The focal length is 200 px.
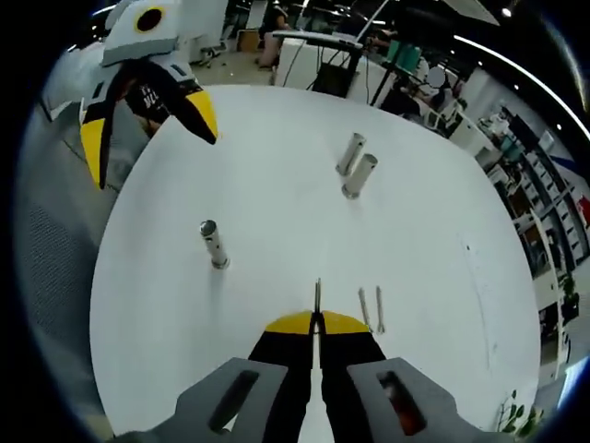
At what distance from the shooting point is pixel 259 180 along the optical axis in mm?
241

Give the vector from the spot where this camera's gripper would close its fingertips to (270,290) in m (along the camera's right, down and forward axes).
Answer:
(-0.038, -0.002, 0.050)

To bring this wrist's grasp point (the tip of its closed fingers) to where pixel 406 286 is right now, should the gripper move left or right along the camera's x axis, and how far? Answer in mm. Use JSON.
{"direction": "right", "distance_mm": 117}

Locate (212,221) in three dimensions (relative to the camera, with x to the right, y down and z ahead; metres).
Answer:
(-0.068, -0.003, 0.128)

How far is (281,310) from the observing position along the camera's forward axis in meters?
0.167

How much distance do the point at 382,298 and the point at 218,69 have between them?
4.080 m

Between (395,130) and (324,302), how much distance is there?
1.592 feet

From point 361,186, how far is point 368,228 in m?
0.055

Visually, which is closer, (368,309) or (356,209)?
(368,309)

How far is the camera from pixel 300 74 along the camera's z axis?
4.943 ft

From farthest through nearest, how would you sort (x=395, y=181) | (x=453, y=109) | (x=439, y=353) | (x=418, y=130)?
(x=453, y=109) → (x=418, y=130) → (x=395, y=181) → (x=439, y=353)

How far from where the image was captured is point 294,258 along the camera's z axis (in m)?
0.198

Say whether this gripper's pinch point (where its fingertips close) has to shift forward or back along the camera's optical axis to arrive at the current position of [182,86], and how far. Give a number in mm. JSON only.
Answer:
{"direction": "back", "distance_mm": 21}

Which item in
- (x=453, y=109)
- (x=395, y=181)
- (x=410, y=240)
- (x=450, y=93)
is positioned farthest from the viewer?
(x=453, y=109)

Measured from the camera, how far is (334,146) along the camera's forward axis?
0.322 meters

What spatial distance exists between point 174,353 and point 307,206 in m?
0.219

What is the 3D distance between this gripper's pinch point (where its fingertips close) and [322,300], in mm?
58

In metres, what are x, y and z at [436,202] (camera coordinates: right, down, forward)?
(0.253, -0.046, 0.323)

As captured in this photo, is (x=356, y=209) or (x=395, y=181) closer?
(x=356, y=209)

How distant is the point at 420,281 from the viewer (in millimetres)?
220

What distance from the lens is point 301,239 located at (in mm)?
212

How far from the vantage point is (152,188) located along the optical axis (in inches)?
7.71

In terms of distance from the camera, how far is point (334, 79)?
1518mm

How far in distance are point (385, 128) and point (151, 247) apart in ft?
1.766

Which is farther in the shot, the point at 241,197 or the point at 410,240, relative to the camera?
the point at 410,240

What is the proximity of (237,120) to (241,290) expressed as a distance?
0.297 m

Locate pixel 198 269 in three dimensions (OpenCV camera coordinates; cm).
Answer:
(-10.6, 4.2, 16.7)
